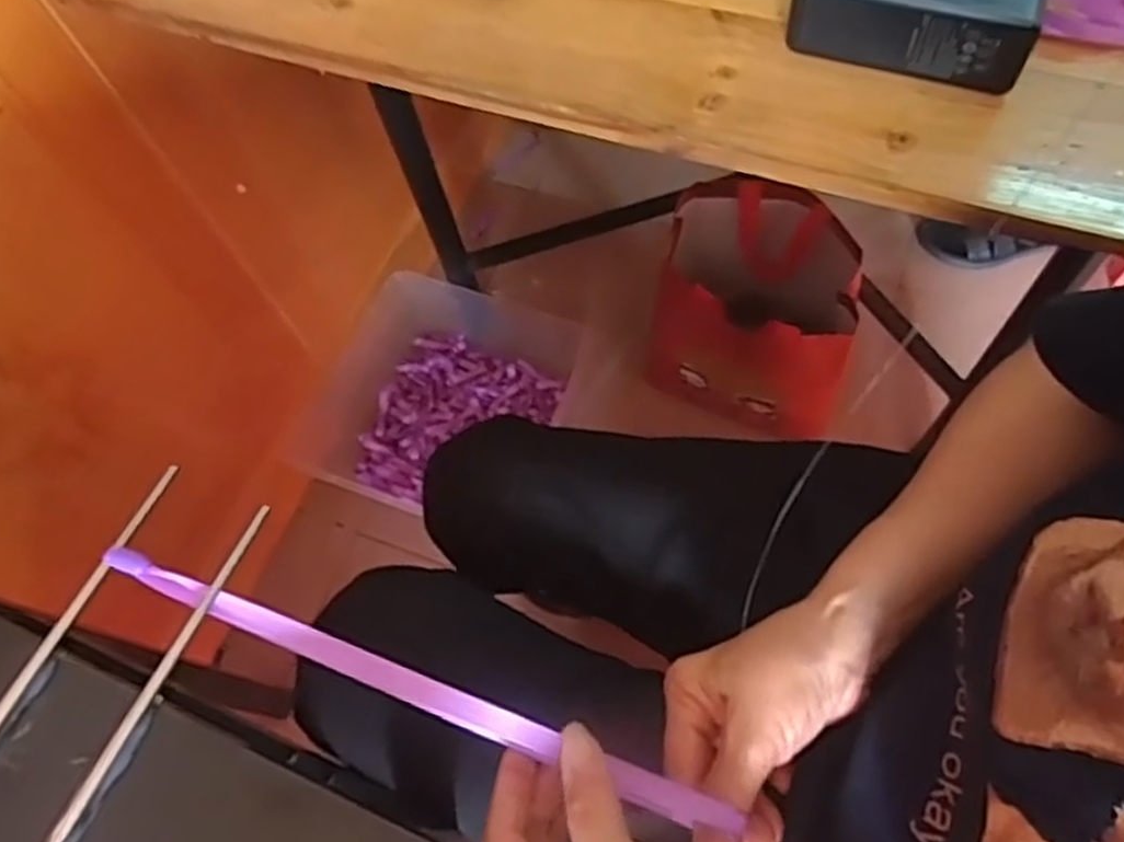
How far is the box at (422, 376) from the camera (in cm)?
110.8
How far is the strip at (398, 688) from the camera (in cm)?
35.4
